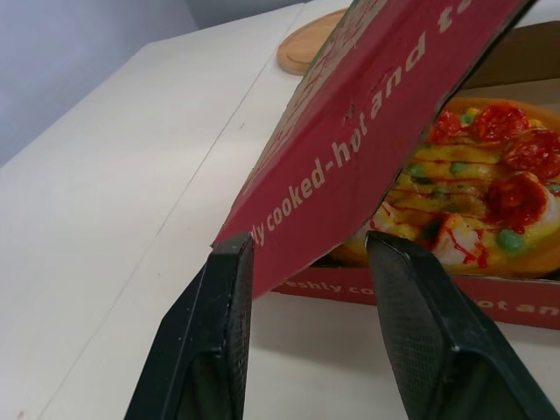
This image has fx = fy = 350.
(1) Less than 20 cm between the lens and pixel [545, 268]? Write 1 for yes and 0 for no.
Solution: 1
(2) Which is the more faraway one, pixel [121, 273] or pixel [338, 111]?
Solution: pixel [121, 273]
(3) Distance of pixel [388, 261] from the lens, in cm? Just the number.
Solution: 8.3
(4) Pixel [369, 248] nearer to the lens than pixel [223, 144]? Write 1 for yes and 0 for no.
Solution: 1
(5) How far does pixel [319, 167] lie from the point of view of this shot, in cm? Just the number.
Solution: 11.1
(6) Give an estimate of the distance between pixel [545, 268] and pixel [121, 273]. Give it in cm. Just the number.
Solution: 26.7
